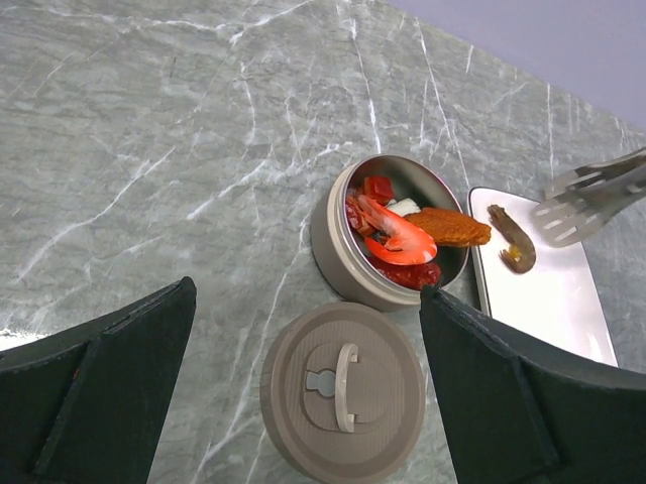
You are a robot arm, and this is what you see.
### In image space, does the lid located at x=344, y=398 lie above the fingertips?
no

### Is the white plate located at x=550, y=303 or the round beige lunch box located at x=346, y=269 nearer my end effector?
the round beige lunch box

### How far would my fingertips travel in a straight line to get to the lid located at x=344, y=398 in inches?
4.5 in

